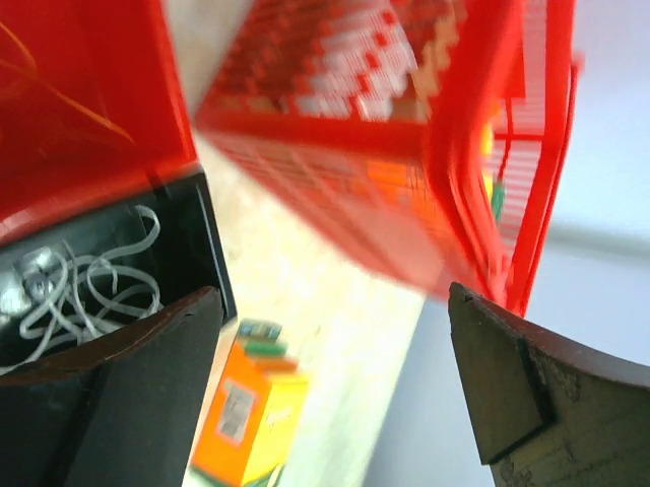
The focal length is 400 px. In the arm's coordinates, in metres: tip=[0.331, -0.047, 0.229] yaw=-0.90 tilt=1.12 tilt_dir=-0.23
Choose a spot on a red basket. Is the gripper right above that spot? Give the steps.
Red basket: at (391, 190)
Spot straight below the gripper: (77, 231)
Offset right in the image ≈ 0.103 m
Offset up in the image ≈ 0.025 m
Image right, in the arm's axes = (cos(yaw), sin(yaw)) = (cos(-0.90), sin(-0.90)) = (0.622, -0.783)
Image up, in the arm's axes = (-sin(yaw), cos(yaw)) = (0.783, 0.622)
Move = offset right × image right + offset up × image up = 0.103 × (0.622, -0.783) + 0.025 × (0.783, 0.622) = (0.084, -0.065) m
Target = tip + move = (0.331, -0.047) + (0.084, -0.065) = (0.415, -0.112) m
Distance to move = √(0.084² + (-0.065)²) = 0.106 m
Lined up (within 0.02 m)? 0.106 ≥ 0.02, so no
